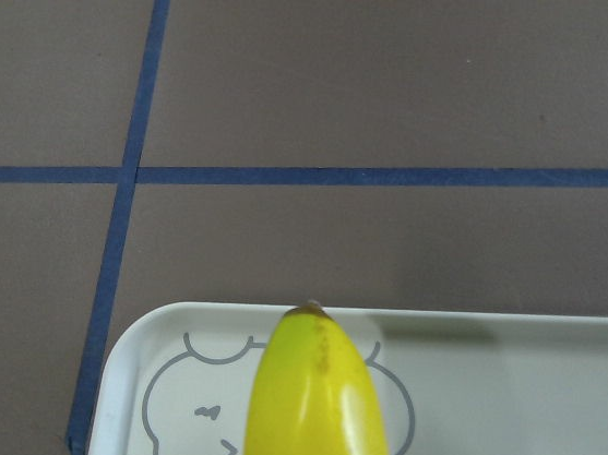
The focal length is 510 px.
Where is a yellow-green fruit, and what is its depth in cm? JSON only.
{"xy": [314, 447], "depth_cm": 12.2}
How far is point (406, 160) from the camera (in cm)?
24.7
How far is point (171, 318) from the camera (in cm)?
22.4
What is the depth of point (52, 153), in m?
0.275
